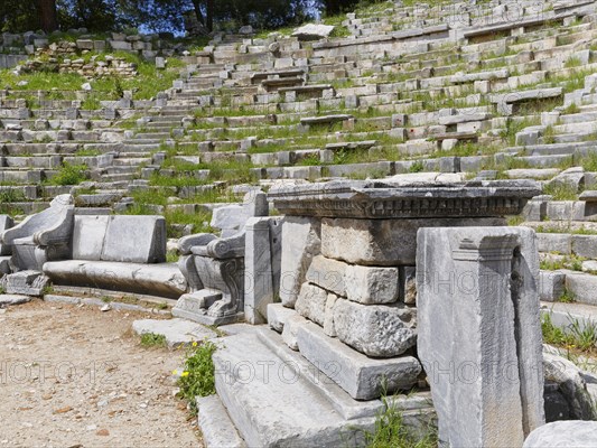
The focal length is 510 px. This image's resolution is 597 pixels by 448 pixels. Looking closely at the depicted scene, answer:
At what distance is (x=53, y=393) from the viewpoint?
4.03m

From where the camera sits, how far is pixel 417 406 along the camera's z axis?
8.22ft

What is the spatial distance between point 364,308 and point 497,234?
31.1 inches

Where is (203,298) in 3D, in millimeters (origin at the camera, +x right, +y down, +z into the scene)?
(-1022, 800, 5464)

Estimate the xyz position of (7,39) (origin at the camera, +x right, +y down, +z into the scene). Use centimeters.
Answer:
(-1136, -719, 1983)

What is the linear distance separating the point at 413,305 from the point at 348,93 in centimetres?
1285

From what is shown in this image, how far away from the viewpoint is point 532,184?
2757 millimetres

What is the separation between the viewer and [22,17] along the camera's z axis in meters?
24.0

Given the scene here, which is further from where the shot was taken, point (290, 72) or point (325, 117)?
point (290, 72)

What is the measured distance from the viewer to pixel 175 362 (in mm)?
4554

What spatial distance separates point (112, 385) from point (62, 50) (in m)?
18.9

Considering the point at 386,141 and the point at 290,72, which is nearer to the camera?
the point at 386,141

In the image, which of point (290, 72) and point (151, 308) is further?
point (290, 72)

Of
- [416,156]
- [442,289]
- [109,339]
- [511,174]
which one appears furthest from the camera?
[416,156]

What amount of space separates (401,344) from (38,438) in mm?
2434

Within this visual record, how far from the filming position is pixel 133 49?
2040 cm

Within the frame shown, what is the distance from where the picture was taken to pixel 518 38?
579 inches

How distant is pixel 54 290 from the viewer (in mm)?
7340

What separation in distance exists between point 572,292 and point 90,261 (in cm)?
611

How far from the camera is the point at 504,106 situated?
36.3 ft

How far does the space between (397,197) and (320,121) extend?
10.9 meters

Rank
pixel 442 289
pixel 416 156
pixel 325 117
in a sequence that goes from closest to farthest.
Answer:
1. pixel 442 289
2. pixel 416 156
3. pixel 325 117

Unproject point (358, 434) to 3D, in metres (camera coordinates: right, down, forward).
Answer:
(0.29, 0.99, 2.40)
